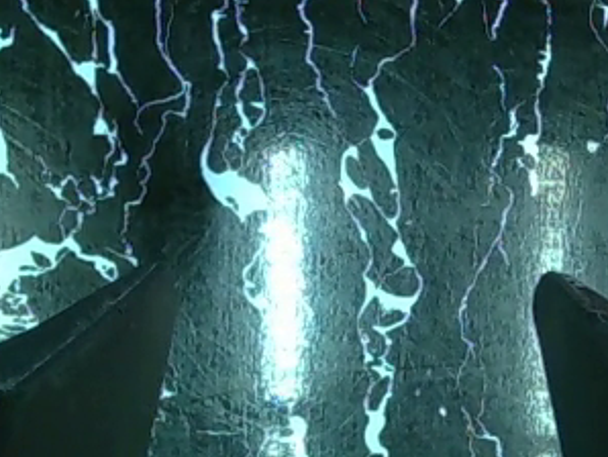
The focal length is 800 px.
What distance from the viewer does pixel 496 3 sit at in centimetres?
32.3

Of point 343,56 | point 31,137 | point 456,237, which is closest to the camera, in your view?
point 31,137

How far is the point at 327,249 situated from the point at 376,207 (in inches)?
1.04

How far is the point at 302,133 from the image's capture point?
311mm

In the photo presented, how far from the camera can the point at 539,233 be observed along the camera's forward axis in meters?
0.341

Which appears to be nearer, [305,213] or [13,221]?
[13,221]

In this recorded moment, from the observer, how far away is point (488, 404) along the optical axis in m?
0.345

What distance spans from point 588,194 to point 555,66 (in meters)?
0.059

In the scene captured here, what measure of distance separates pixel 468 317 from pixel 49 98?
0.188 meters

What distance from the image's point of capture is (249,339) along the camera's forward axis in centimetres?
31.6

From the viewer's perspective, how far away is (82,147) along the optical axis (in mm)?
293

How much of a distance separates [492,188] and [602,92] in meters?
0.067

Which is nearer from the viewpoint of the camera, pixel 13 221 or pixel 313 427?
pixel 13 221

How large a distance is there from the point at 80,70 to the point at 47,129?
2.4 centimetres

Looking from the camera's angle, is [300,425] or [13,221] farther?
[300,425]

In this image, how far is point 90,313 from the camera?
0.119 meters

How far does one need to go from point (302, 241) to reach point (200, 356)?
0.193 ft

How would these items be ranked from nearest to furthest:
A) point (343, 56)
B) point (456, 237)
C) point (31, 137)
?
1. point (31, 137)
2. point (343, 56)
3. point (456, 237)

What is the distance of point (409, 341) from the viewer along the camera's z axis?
13.08 inches

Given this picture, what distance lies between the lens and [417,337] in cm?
33.3

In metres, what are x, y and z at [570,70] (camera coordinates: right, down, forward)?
(0.116, -0.069, 0.335)

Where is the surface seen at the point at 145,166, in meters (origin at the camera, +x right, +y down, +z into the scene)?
(-0.058, -0.023, 0.299)

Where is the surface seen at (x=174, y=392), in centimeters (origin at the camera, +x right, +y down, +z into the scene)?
(-4.9, 6.3, 31.2)
